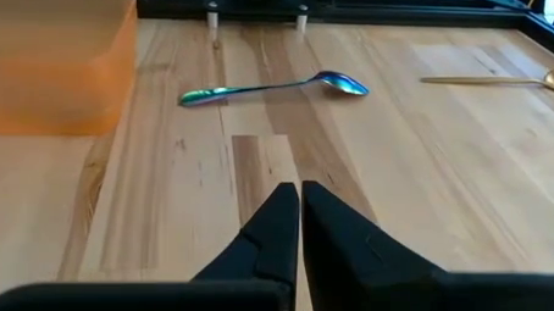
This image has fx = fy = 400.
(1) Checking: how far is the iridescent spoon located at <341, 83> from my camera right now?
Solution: 0.367 m
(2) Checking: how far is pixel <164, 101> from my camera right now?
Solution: 0.332 m
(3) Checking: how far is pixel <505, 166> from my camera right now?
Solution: 0.316 m
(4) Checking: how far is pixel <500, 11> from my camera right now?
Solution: 0.539 m
